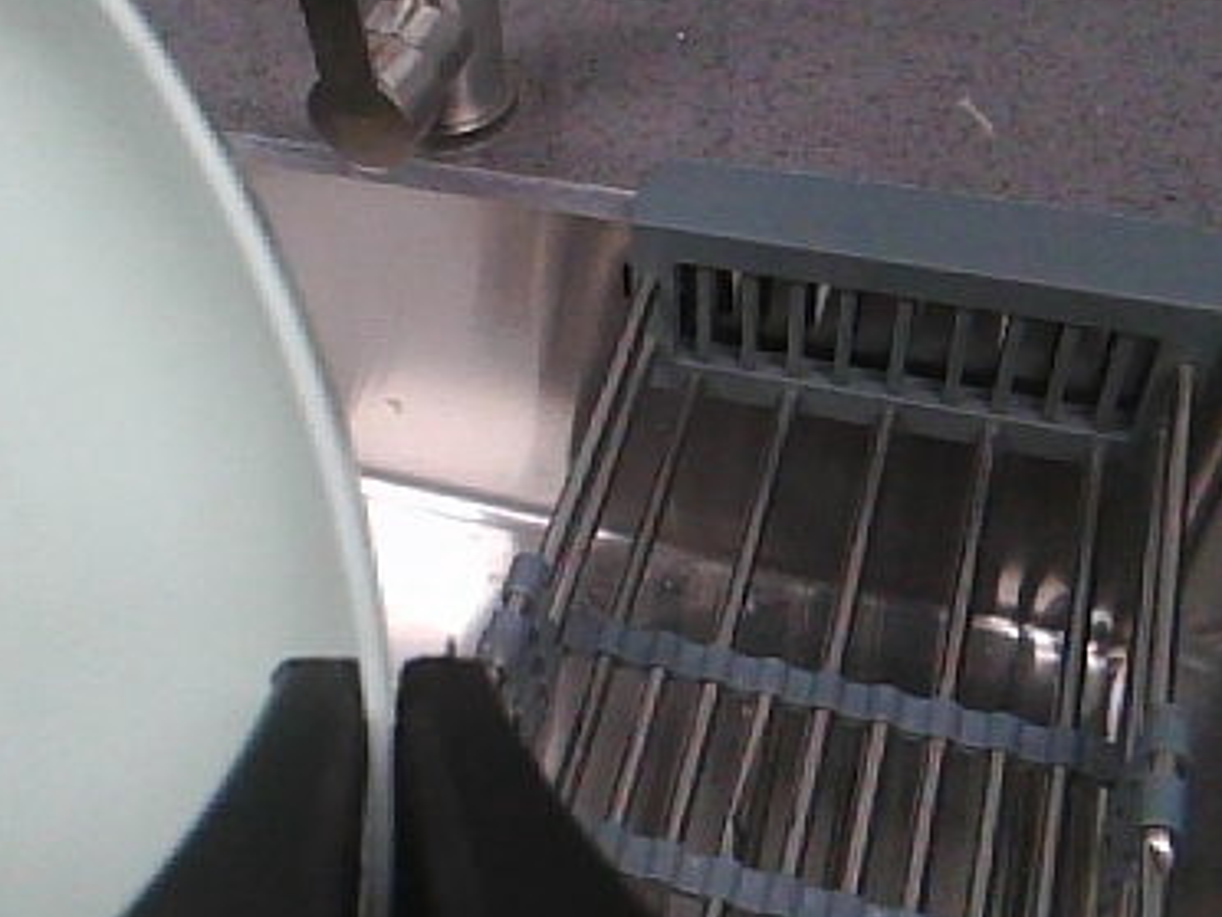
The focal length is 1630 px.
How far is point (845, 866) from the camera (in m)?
0.482
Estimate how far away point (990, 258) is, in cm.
53.4
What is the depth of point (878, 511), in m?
0.560
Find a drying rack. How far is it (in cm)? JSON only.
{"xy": [859, 714], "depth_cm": 50.8}
